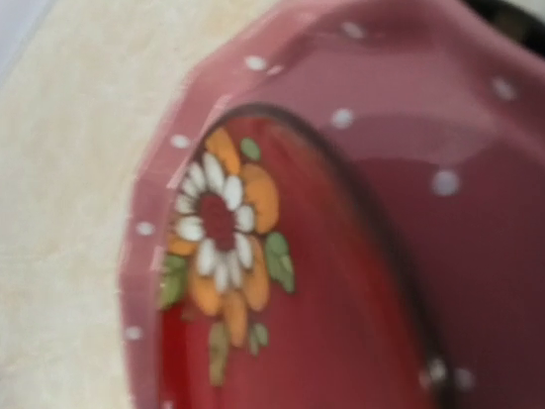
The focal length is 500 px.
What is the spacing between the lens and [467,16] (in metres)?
0.109

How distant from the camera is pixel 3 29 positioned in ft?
1.546

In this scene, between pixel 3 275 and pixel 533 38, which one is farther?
pixel 3 275

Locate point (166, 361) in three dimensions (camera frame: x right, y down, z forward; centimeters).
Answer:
(-4.1, 6.1, 19.1)

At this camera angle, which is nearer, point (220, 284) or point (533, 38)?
point (533, 38)

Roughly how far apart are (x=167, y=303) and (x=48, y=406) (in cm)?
27.8

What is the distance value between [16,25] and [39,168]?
0.179 metres

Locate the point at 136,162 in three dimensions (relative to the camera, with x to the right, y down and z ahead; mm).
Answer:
(-86, -26, 310)

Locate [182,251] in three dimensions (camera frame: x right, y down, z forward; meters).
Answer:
(-0.033, 0.017, 0.182)

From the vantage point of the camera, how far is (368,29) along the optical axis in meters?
0.138

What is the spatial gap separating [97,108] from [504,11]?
29.1 centimetres

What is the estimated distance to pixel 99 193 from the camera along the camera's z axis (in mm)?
337

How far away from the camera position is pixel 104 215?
0.332m

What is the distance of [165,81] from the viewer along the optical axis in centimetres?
29.4

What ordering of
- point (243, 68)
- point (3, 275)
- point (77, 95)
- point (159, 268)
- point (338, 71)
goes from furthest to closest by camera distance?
1. point (3, 275)
2. point (77, 95)
3. point (159, 268)
4. point (243, 68)
5. point (338, 71)

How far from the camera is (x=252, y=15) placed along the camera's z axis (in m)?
0.249

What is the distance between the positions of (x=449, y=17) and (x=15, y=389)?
484mm

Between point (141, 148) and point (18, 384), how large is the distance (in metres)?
0.285

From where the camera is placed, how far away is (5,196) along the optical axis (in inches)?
18.12

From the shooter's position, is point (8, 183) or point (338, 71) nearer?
point (338, 71)

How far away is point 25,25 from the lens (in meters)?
0.469

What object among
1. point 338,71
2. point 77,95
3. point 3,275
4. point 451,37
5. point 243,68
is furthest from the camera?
point 3,275

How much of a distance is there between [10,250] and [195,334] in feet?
1.129
